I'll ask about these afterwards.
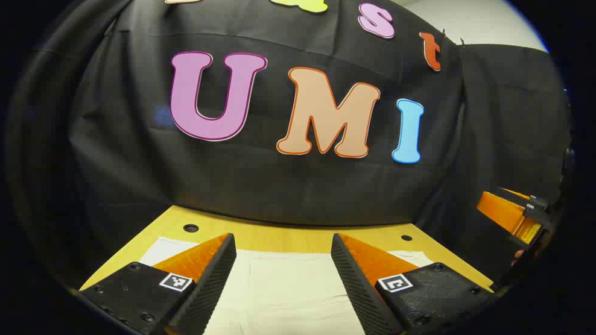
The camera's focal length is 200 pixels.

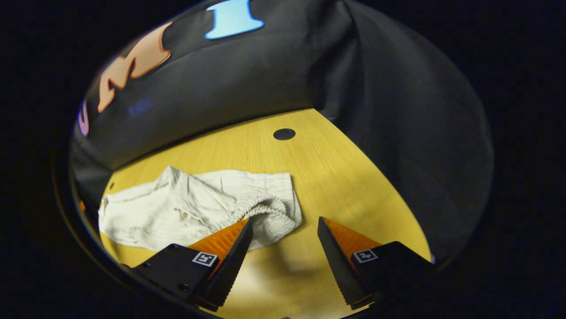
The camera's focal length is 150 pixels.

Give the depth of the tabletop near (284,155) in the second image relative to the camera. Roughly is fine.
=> 12 inches
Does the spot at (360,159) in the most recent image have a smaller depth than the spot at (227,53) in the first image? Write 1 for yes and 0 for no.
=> 1
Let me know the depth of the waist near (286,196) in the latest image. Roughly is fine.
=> 8 inches
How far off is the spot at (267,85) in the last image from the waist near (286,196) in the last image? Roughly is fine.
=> 13 inches
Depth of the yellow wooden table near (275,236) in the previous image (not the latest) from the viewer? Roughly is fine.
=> 24 inches
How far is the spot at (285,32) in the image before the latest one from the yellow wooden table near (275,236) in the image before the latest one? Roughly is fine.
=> 29 inches
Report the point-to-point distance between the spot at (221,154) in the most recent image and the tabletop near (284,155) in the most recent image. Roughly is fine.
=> 6 inches
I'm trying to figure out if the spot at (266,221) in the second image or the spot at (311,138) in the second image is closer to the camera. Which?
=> the spot at (266,221) in the second image
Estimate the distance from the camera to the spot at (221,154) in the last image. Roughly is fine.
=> 13 inches
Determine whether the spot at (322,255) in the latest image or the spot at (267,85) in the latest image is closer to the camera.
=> the spot at (322,255) in the latest image
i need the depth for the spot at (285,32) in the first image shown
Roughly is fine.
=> 17 inches
